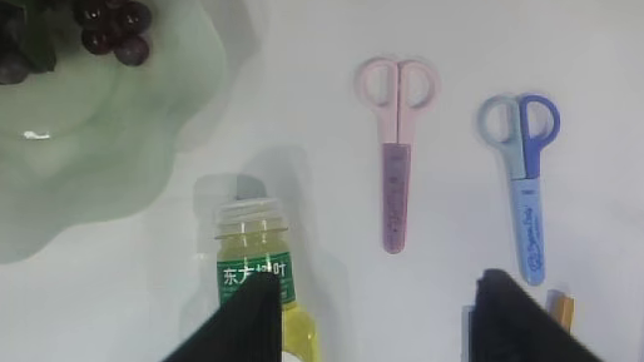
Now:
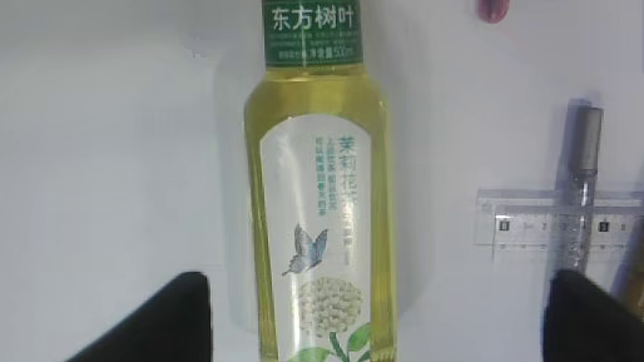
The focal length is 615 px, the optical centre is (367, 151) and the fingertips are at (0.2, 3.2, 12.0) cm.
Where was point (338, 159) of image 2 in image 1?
out of view
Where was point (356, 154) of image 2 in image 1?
out of view
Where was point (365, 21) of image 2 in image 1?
[295, 268]
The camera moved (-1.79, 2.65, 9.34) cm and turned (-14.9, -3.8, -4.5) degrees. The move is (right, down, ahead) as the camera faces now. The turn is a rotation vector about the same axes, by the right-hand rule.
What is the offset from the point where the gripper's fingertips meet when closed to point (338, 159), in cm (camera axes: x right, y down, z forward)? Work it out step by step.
Same point in image 1: out of view, so can't triangulate
Depth by eye ≈ 23.9 cm
Right of the camera = (x - centre x) * depth / focal length = (338 - 367) * 23.9 / 615 = -1.1 cm
Down from the camera = (y - centre y) * depth / focal length = (159 - 151) * 23.9 / 615 = 0.3 cm
Offset = (right, down, depth) - fingertips = (-1.1, 0.3, 23.9) - (0.2, 3.2, 12.0) = (-1.3, -2.9, 11.9) cm
Between the fingers? no
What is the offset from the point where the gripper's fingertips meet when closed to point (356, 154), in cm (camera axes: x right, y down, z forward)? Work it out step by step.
Same point in image 1: out of view, so can't triangulate
Depth by eye ≈ 24.0 cm
Right of the camera = (x - centre x) * depth / focal length = (356 - 367) * 24.0 / 615 = -0.4 cm
Down from the camera = (y - centre y) * depth / focal length = (154 - 151) * 24.0 / 615 = 0.1 cm
Offset = (right, down, depth) - fingertips = (-0.4, 0.1, 24.0) - (0.2, 3.2, 12.0) = (-0.6, -3.1, 12.0) cm
Between the fingers? no
